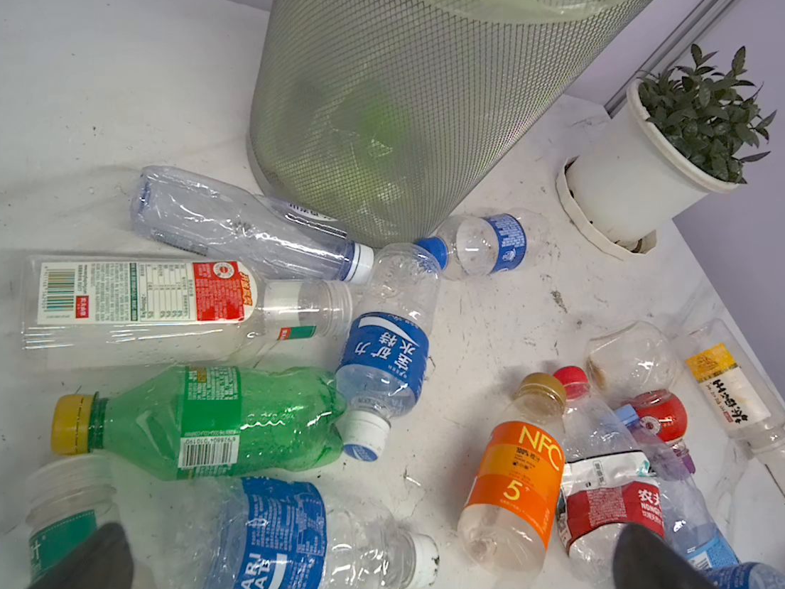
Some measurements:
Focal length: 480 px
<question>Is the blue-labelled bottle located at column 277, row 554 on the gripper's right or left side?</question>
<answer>Left for the blue-labelled bottle located at column 277, row 554.</answer>
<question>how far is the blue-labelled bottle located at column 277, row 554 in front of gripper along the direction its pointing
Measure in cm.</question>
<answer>About 10.0cm along the axis.</answer>
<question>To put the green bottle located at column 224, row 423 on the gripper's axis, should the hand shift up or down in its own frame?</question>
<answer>Move down.</answer>
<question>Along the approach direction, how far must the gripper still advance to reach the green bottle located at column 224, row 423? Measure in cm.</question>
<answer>14.6cm ahead.</answer>
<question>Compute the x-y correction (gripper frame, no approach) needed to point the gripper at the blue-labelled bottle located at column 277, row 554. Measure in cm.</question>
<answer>Go 4.9cm left and 14.1cm down.</answer>
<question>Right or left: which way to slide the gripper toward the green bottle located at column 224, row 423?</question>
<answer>Left.</answer>
